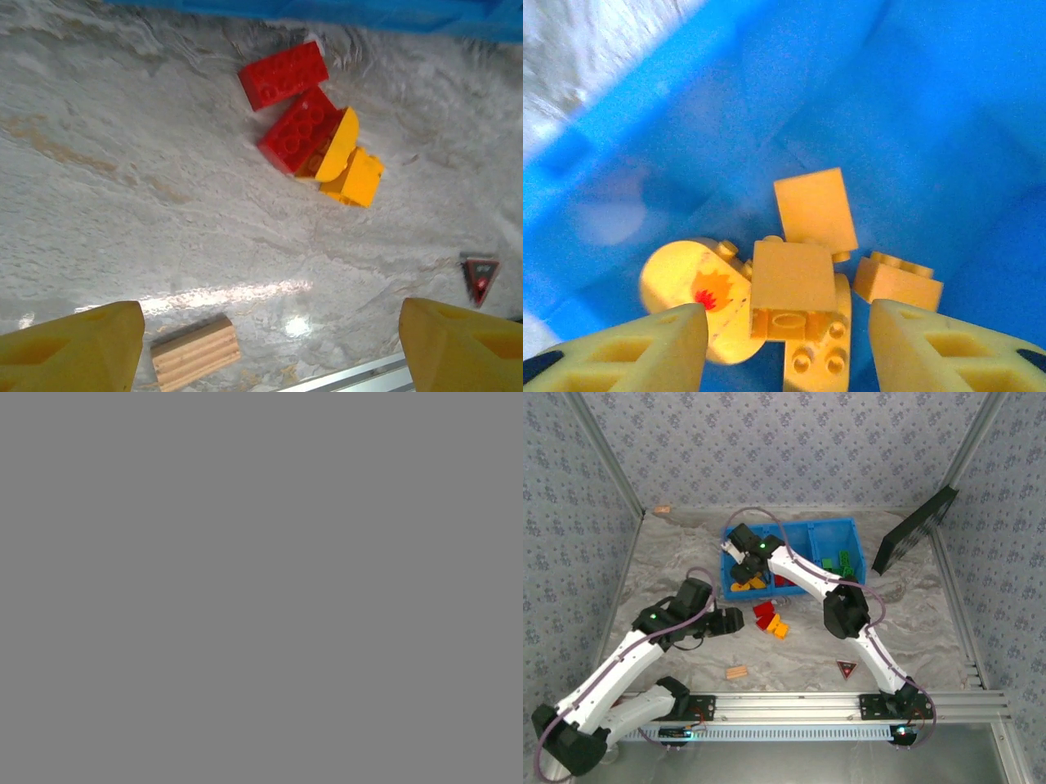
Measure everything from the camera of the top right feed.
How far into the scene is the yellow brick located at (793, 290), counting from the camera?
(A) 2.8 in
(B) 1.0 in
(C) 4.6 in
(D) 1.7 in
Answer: (C)
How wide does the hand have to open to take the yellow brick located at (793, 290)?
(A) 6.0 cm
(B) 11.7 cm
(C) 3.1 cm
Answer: (C)
